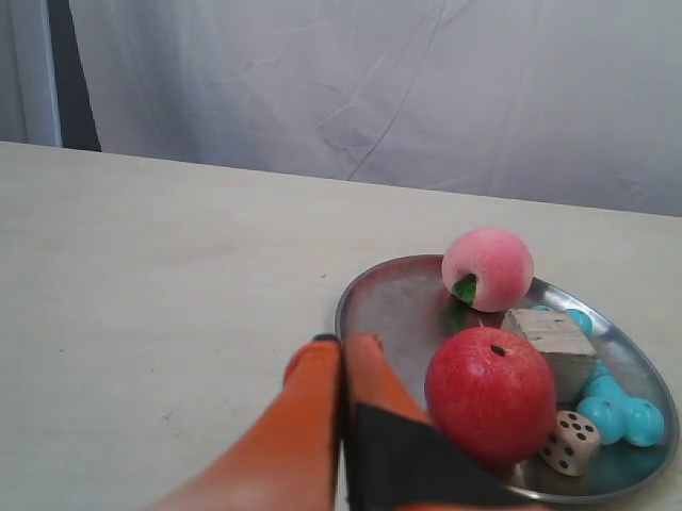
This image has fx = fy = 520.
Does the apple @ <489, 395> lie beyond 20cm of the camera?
yep
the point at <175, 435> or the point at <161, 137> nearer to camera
the point at <175, 435>
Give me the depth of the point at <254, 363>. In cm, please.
about 39.0cm
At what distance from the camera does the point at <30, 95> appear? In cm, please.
about 102.1cm
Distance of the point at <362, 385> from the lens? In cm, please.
about 9.1cm
